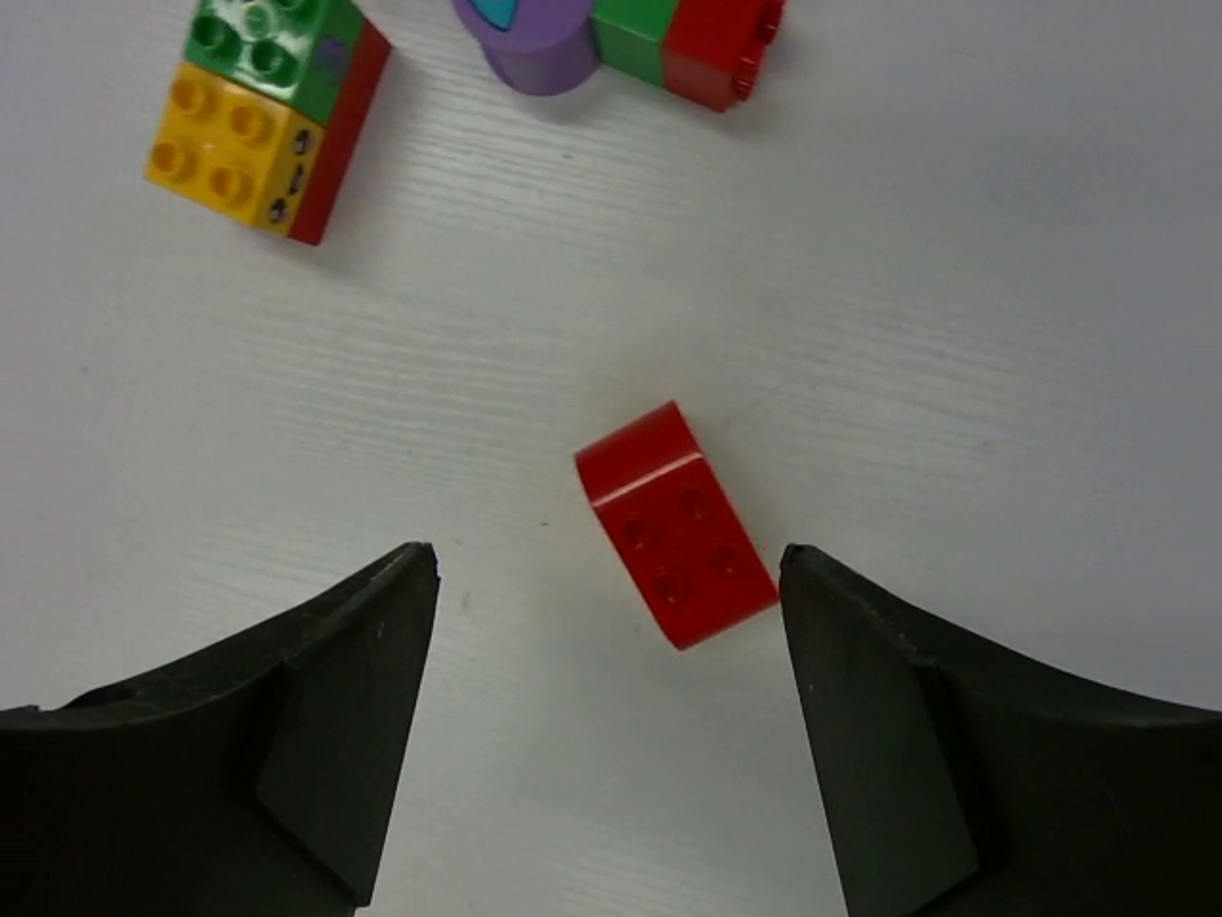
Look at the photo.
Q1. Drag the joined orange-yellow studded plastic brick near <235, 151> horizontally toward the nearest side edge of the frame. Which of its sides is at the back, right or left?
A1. Right

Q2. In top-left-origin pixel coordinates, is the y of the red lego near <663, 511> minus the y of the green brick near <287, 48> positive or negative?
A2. Positive

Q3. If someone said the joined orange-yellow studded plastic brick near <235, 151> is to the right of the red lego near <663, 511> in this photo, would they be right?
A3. No

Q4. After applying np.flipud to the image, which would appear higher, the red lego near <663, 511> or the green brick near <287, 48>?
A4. The red lego

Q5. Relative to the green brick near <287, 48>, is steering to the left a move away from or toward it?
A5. Toward

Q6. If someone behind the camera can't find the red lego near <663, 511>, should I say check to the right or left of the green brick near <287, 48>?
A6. Right

